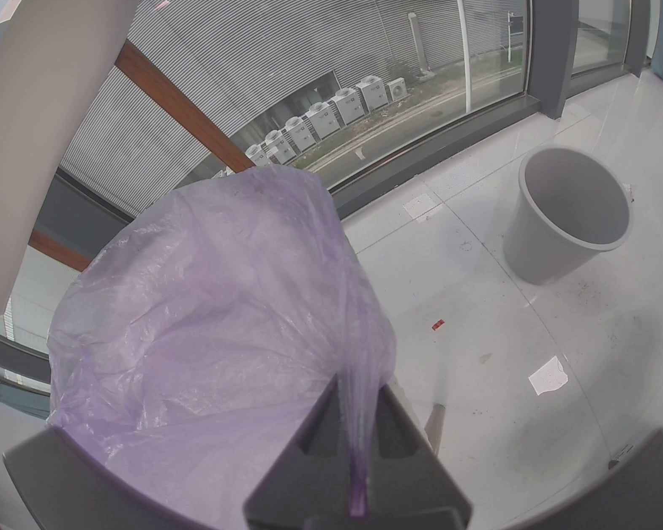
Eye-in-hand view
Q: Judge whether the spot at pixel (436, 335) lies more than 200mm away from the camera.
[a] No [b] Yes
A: b
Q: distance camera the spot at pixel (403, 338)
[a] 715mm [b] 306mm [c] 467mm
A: c
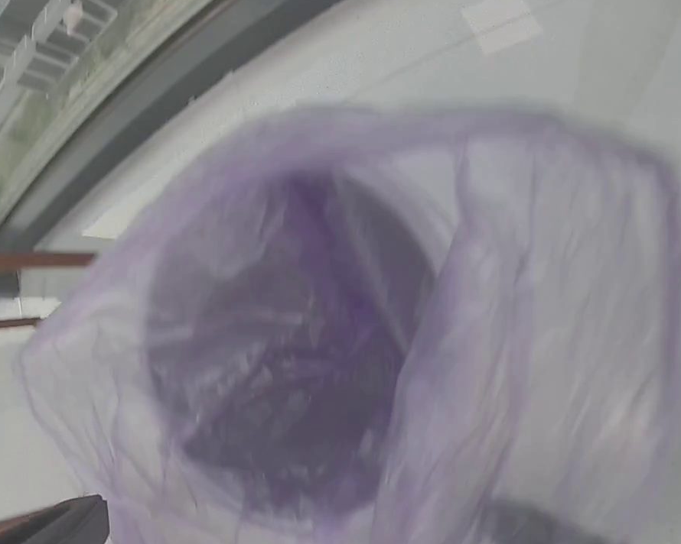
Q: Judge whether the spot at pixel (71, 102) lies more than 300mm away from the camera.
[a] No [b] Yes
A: b
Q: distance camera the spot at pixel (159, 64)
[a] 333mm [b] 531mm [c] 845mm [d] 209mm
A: b
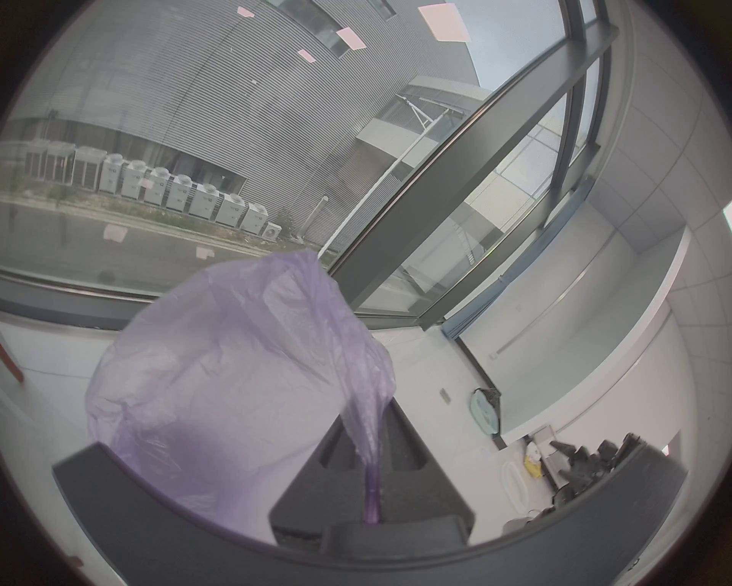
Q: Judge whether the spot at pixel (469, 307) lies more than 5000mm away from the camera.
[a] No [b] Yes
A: a
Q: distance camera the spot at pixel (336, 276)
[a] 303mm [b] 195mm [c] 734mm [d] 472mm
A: c
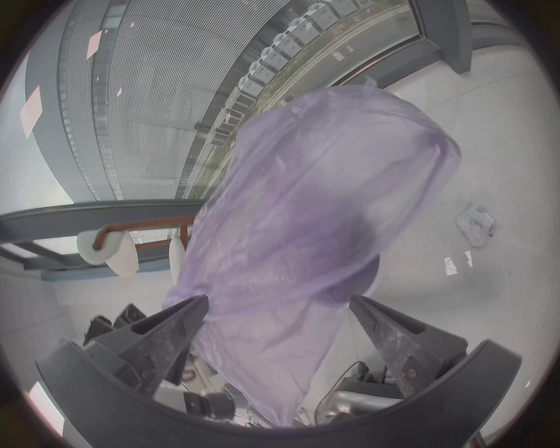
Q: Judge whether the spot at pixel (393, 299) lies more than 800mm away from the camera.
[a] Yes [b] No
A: b
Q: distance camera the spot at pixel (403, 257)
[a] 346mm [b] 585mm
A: a
